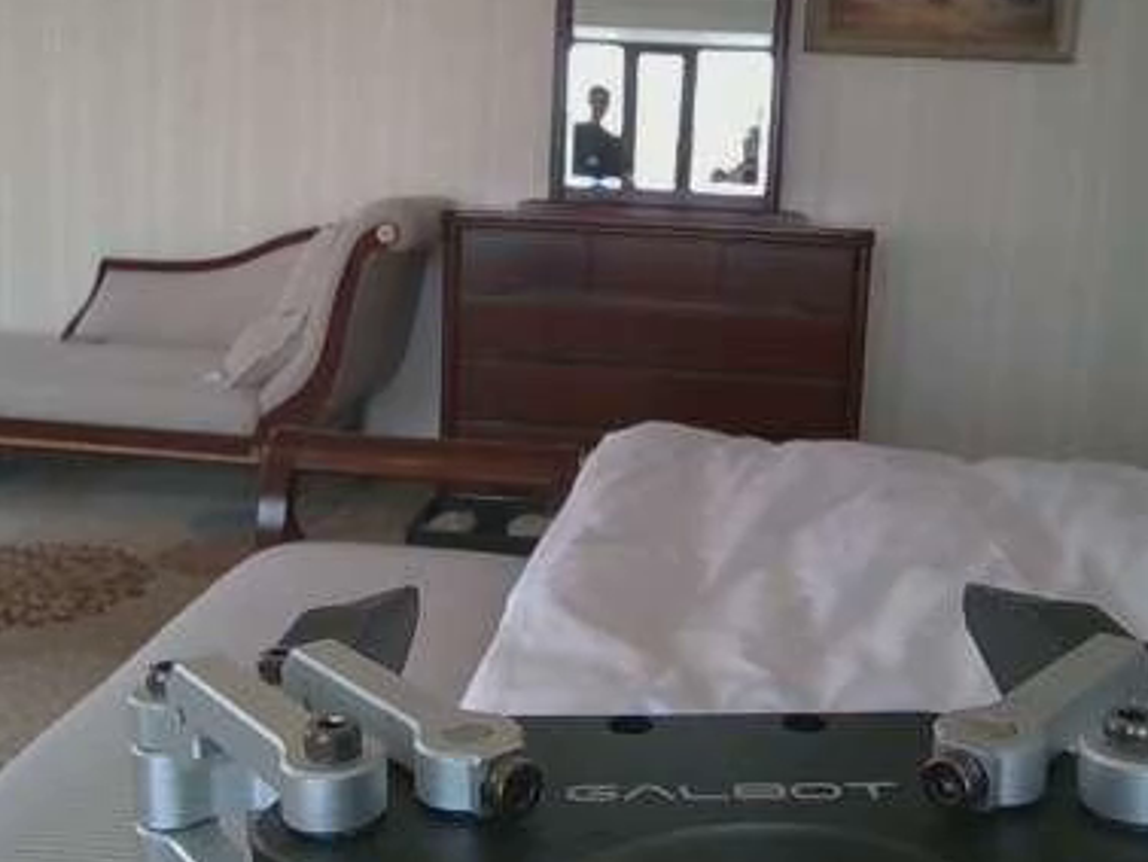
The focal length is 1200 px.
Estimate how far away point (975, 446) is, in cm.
370.0
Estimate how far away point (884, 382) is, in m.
3.70
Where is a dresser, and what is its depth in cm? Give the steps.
Position in the image: (595, 321)
Edge pixels: (447, 320), (864, 328)
Apparent size = √((864 − 447)² + (328 − 320)²) = 417 px
True size ≈ 111.9 cm
Distance = focal length × true size / apparent size = 1200 × 111.9 / 417 = 322.0 cm
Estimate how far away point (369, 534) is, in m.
3.12
